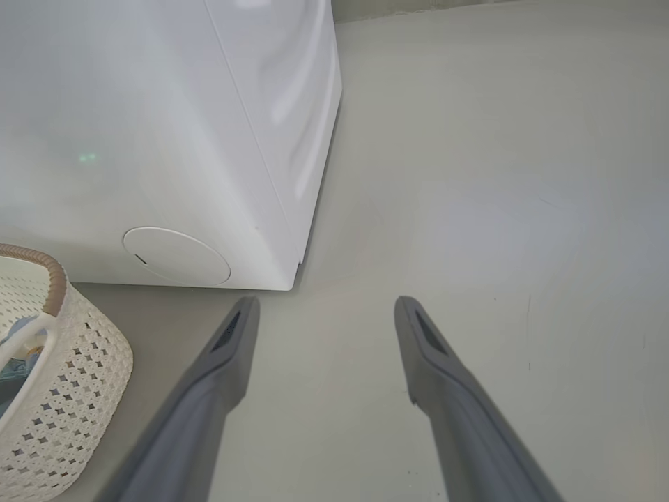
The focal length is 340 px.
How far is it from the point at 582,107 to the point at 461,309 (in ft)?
1.216

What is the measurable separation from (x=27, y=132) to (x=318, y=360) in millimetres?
295

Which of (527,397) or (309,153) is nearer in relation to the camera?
(527,397)

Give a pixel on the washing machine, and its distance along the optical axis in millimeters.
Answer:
(148,140), 210 millimeters

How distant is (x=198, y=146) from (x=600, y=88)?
58.3 centimetres

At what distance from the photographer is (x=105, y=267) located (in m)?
0.375

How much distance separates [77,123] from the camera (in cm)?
20.4

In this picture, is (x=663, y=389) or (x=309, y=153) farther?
(x=309, y=153)

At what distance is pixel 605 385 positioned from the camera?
0.278m

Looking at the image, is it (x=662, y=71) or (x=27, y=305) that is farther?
(x=662, y=71)

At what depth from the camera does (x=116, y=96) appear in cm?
18.5

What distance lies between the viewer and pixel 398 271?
1.233ft

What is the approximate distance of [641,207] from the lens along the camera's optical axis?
1.224 ft

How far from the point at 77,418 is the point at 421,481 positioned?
292 mm

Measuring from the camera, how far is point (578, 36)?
1.941ft

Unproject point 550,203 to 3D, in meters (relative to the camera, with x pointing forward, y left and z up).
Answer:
(0.397, -0.245, 0.054)

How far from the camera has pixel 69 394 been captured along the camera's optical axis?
0.269m

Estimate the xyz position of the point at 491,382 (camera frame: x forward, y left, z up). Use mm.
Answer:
(295, -133, -111)
